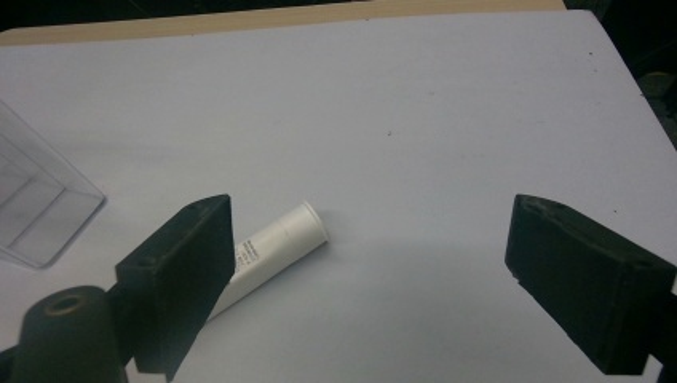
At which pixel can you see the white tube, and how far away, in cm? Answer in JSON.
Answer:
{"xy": [275, 252], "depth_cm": 17.3}

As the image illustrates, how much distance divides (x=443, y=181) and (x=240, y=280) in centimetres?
12.7

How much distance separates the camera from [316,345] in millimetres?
162

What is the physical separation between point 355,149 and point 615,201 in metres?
0.149

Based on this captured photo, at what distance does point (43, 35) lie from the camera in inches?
19.98

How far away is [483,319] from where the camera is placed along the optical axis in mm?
157

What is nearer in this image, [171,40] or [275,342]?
[275,342]

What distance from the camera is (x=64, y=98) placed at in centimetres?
35.5

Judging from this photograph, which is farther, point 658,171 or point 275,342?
point 658,171

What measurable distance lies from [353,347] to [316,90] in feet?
0.659

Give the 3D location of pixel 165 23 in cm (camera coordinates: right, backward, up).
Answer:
(-24.0, -47.8, 23.3)

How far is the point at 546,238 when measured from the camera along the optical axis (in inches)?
3.23

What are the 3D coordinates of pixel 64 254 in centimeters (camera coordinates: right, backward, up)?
(-17.4, -21.9, -4.1)

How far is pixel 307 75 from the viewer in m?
0.300

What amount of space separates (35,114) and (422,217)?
0.389m

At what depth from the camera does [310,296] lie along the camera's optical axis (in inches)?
6.97

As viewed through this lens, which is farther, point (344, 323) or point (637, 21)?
point (637, 21)

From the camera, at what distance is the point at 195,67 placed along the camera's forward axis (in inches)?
13.55
